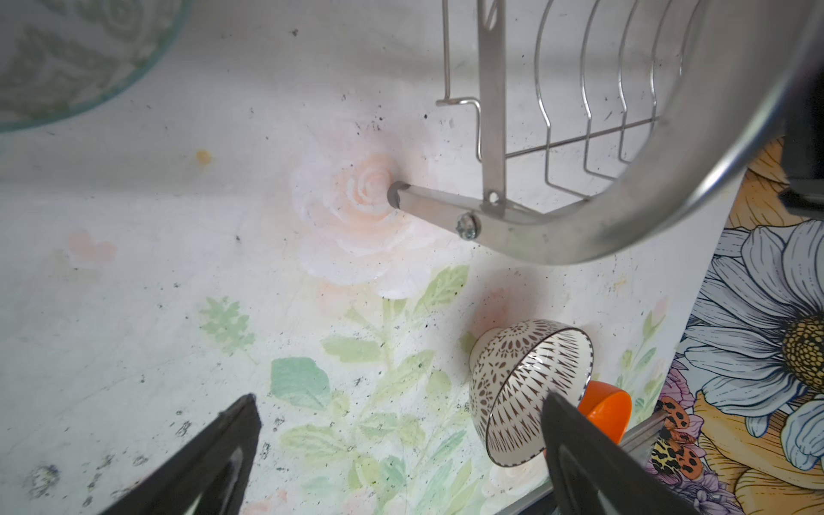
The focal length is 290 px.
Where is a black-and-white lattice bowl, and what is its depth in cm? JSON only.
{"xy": [526, 387], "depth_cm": 26.9}
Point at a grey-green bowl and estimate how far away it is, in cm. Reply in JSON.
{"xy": [67, 58], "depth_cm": 9.7}
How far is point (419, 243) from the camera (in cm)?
20.0
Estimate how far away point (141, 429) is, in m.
0.155
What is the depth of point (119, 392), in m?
0.146
